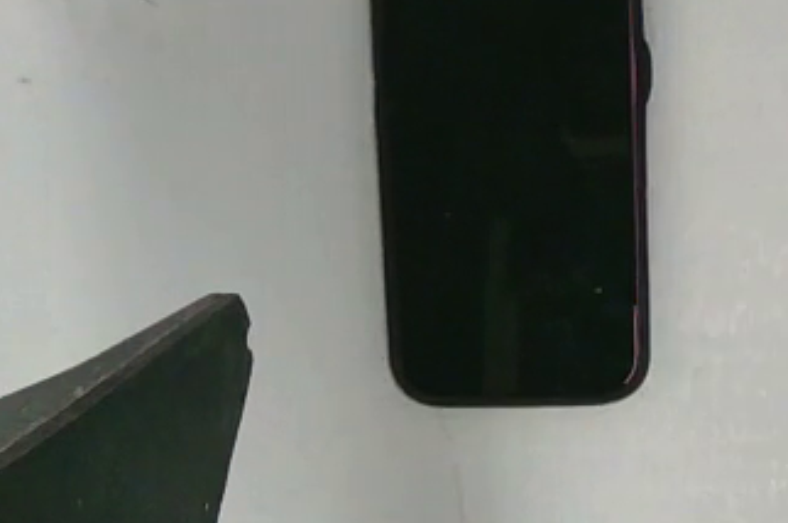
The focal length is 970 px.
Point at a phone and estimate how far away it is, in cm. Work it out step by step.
Location: (512, 64)
Edges: (377, 143), (643, 132)
Apparent size = √((643 - 377)² + (143 - 132)²) = 266 px
True size ≈ 7.5 cm
Depth = focal length × true size / apparent size = 970 × 7.5 / 266 = 27.3 cm
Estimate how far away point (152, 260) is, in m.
0.292
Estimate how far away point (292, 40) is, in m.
0.284
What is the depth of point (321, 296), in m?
0.290
